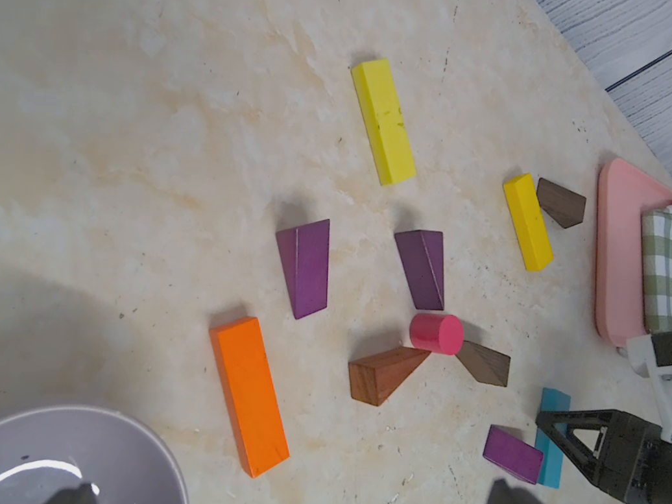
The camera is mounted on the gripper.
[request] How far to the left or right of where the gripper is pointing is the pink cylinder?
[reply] right by 12.1 centimeters
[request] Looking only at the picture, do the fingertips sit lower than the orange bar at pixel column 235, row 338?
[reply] yes
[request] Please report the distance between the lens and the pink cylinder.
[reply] 34.0 centimeters
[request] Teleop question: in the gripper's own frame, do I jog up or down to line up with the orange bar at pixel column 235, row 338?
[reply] down
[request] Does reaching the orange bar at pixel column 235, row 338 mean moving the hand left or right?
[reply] left
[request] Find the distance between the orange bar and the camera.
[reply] 26.8 centimeters
